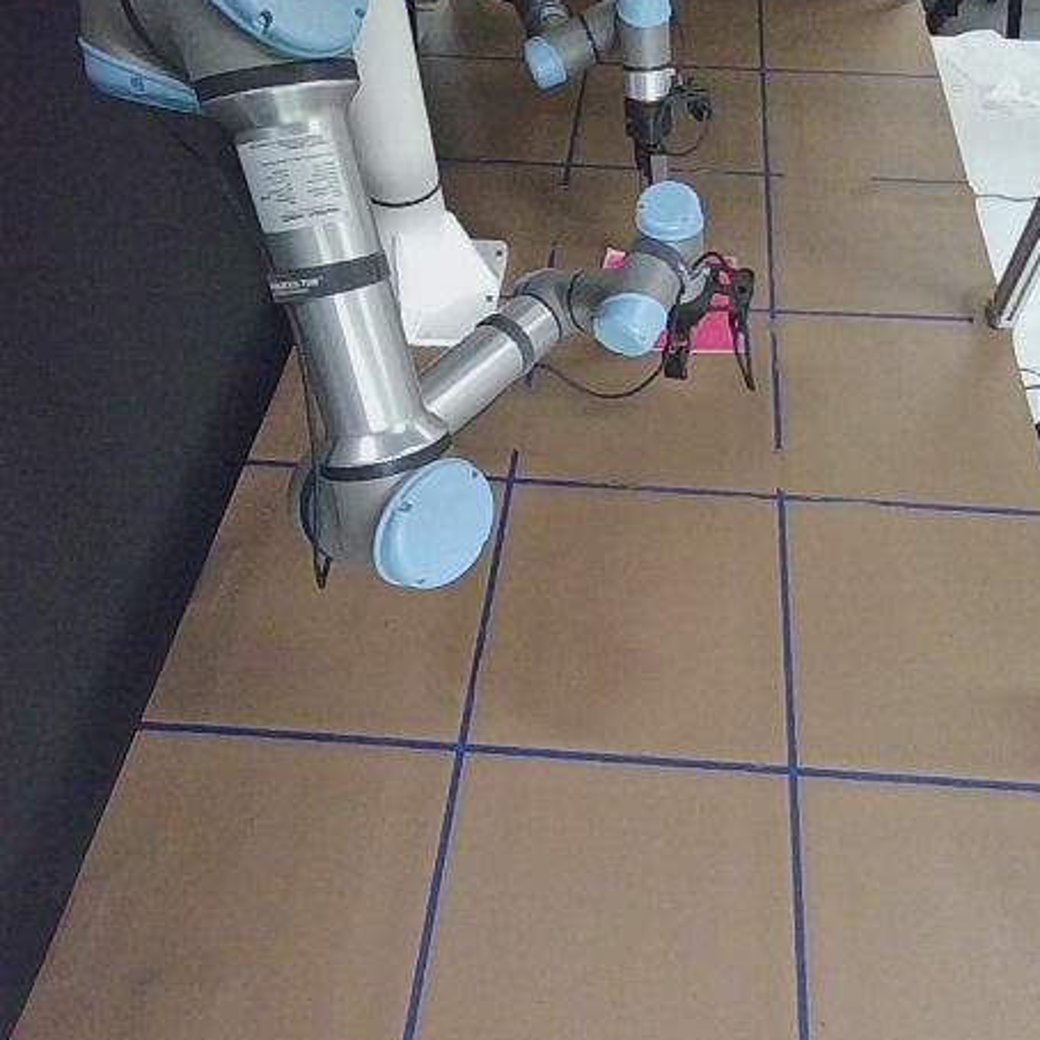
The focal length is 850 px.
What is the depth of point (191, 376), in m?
1.267
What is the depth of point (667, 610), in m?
1.128
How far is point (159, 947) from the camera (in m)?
0.899
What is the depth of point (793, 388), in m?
1.368
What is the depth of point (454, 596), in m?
1.148
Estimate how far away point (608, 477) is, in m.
1.259
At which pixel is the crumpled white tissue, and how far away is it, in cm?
(999, 97), 204.0 cm
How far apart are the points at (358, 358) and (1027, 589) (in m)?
0.926
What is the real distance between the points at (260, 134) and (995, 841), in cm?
100.2
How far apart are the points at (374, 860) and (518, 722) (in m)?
0.220
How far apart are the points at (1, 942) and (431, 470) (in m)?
0.805
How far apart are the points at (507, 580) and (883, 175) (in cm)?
116.3
